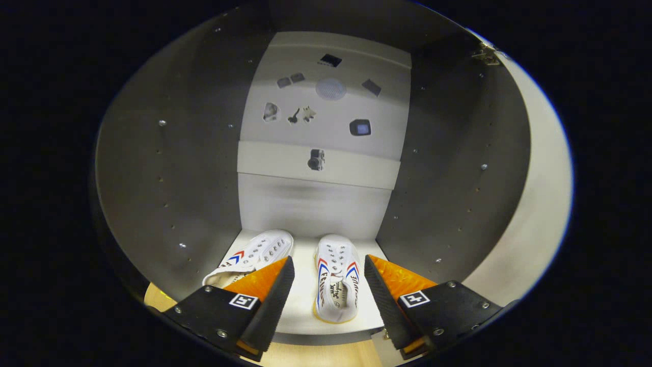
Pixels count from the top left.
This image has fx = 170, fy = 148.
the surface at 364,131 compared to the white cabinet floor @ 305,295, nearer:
white cabinet floor @ 305,295
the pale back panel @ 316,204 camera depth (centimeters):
34.6
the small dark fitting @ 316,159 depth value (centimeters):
31.6
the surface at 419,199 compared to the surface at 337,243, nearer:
surface at 419,199
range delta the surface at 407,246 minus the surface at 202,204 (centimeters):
7.1
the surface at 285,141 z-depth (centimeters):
29.9
